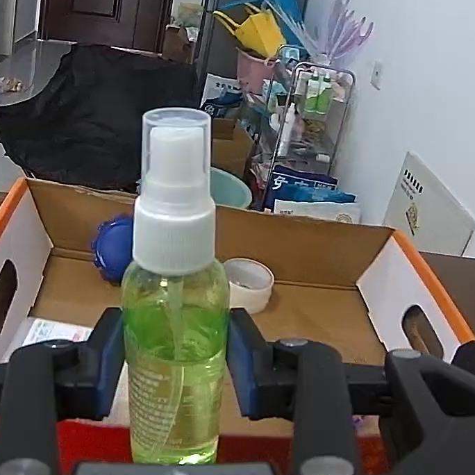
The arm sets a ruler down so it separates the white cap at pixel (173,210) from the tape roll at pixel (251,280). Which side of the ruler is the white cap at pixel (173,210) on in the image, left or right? left
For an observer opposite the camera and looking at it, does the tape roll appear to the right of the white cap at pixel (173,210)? no
